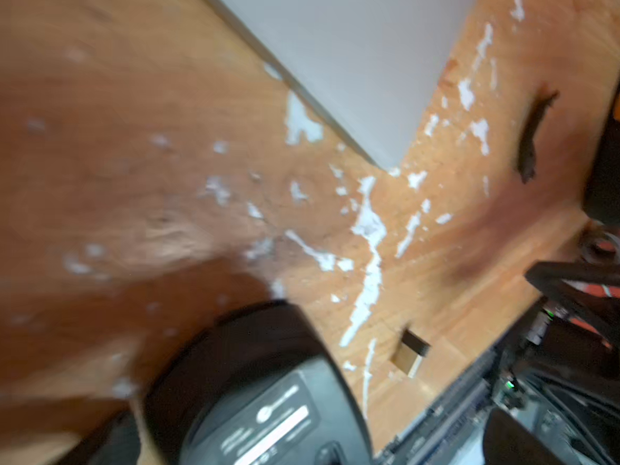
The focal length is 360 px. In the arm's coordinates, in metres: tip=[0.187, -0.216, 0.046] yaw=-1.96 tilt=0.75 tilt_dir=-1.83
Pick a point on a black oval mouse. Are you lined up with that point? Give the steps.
Black oval mouse: pixel (262, 415)
Spot straight below the gripper: (294, 418)
Gap right in the image ≈ -0.009 m
Gap up in the image ≈ 0.005 m
Image right, in the arm's axes = (cos(yaw), sin(yaw)) = (cos(-1.96), sin(-1.96)) = (-0.379, -0.925)
Image up, in the arm's axes = (-sin(yaw), cos(yaw)) = (0.925, -0.379)
Move = gap right × image right + gap up × image up = -0.009 × (-0.379, -0.925) + 0.005 × (0.925, -0.379) = (0.008, 0.006) m
Target = tip + move = (0.187, -0.216) + (0.008, 0.006) = (0.195, -0.210) m
Length of the move = √(0.008² + 0.006²) = 0.010 m
Lined up (within 0.02 m)? 0.010 < 0.02, so yes
